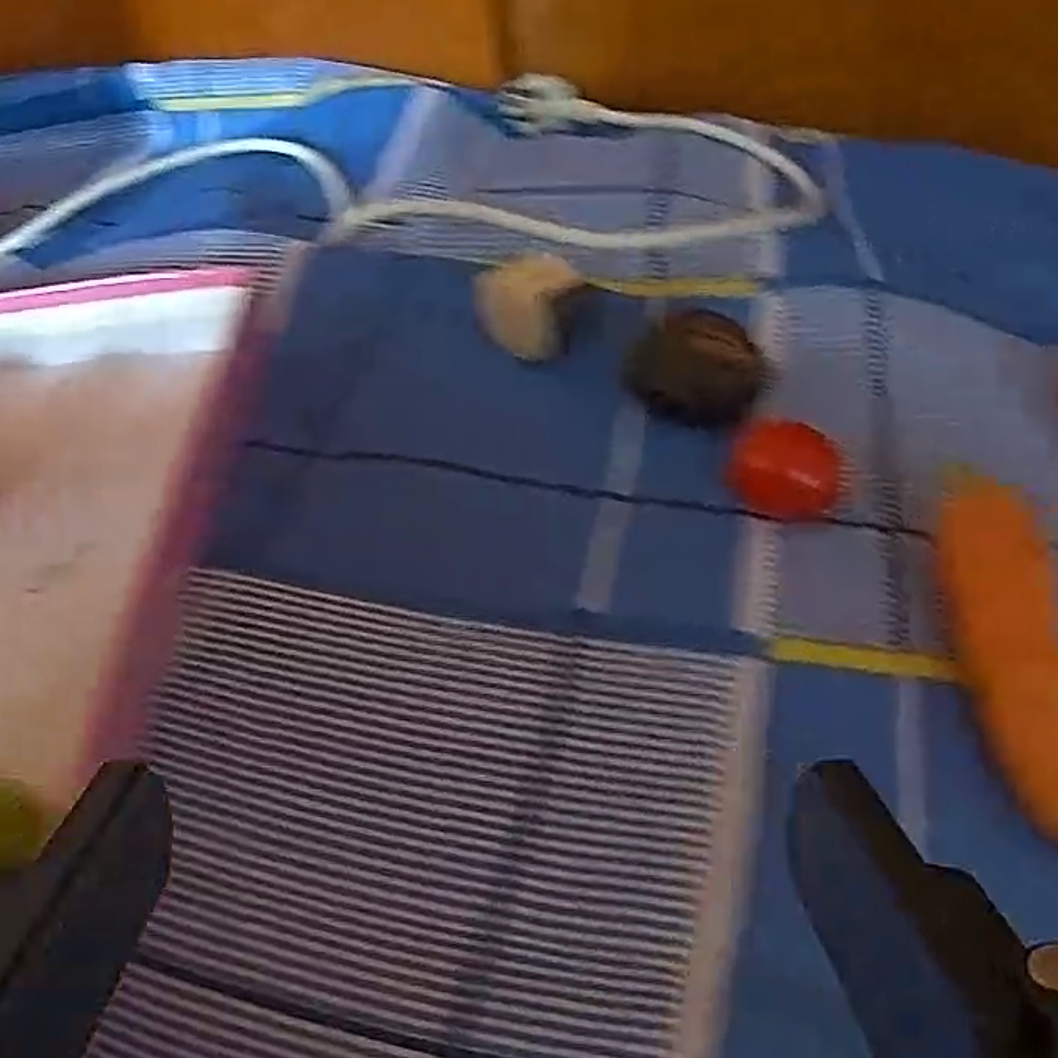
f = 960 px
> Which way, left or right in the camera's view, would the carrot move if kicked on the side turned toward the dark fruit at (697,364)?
Right
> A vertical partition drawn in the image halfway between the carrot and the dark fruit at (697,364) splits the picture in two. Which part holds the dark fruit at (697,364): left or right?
Left
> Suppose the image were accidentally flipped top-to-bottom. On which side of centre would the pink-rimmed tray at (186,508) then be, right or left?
Left
